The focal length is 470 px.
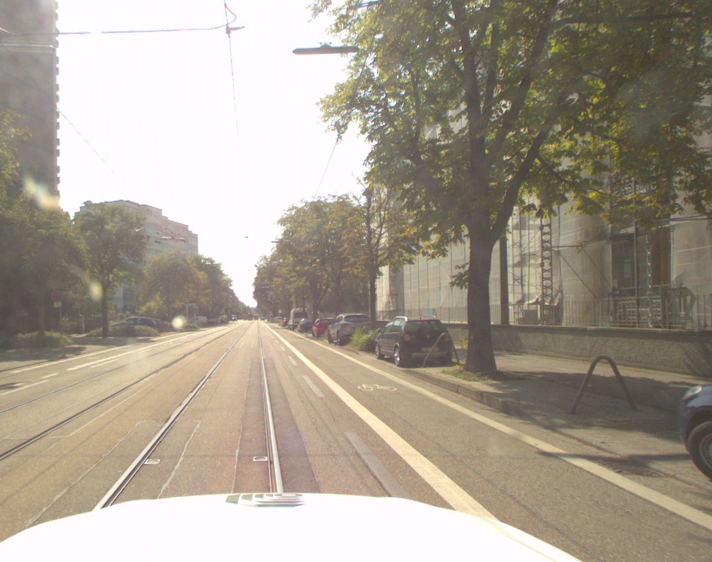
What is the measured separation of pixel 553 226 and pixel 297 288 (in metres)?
33.5

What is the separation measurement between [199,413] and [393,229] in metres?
17.6

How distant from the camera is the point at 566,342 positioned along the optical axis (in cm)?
1542

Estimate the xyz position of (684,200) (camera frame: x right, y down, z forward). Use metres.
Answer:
(6.55, -1.59, 11.58)

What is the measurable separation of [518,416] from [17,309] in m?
36.1

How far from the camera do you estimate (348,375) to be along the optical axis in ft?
39.9

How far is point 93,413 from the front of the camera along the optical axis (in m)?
6.80

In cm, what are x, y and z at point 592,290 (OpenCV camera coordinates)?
(919, 46, 2159)

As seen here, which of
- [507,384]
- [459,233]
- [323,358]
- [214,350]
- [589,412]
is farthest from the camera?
[214,350]

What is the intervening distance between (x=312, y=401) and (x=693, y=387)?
497cm

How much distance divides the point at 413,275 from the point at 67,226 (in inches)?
1426

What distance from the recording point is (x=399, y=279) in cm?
5651

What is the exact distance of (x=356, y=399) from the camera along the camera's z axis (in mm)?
8652

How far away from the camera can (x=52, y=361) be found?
16323mm

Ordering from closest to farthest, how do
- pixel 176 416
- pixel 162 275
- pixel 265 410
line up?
pixel 176 416
pixel 265 410
pixel 162 275

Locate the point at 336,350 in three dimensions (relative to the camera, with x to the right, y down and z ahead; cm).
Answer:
(-98, 302, 2083)

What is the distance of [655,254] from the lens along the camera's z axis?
67.3 feet

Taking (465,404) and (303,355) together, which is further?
(303,355)

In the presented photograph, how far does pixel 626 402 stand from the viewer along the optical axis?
8.47m

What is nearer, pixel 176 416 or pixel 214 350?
pixel 176 416

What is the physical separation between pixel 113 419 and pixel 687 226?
20.2 m

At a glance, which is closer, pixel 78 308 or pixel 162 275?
pixel 78 308

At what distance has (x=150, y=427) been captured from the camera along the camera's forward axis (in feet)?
19.8
